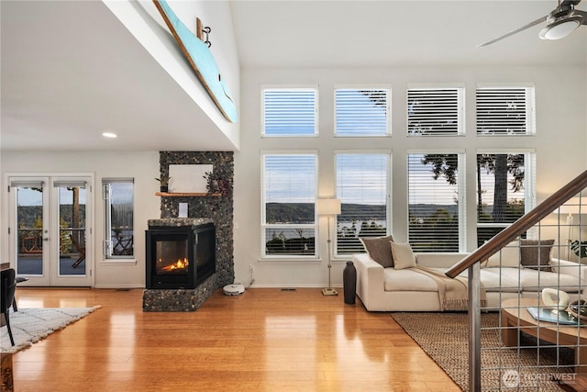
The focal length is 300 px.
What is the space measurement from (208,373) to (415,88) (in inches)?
205

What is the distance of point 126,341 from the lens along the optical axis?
3.18 meters

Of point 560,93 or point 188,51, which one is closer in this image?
point 188,51

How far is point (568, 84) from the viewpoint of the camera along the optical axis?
5211 mm

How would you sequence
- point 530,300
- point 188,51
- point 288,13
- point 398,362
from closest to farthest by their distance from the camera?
point 188,51, point 398,362, point 530,300, point 288,13

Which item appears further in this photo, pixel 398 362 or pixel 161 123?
pixel 161 123

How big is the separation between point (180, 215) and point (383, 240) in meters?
3.41

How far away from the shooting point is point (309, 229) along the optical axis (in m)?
5.34

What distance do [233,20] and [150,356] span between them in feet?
15.0

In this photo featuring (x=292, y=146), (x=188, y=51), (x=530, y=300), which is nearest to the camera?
(x=188, y=51)

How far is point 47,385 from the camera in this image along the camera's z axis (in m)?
2.46

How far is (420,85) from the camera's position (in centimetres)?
528

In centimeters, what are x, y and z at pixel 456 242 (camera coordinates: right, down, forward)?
(284, 82, 528)

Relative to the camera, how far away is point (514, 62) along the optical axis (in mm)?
5164

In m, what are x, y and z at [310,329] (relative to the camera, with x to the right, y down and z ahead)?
(0.19, 1.53, 3.48)

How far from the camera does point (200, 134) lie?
399cm

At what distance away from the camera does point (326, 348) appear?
302 centimetres

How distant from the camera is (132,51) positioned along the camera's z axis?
5.91ft

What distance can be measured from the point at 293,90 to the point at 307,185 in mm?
1715

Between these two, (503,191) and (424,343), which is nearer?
(424,343)

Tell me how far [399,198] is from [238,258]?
2999 millimetres

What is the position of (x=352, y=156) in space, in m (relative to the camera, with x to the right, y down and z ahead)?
(1.04, -0.70, 5.35)

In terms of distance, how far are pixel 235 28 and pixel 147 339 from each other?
4.43 metres
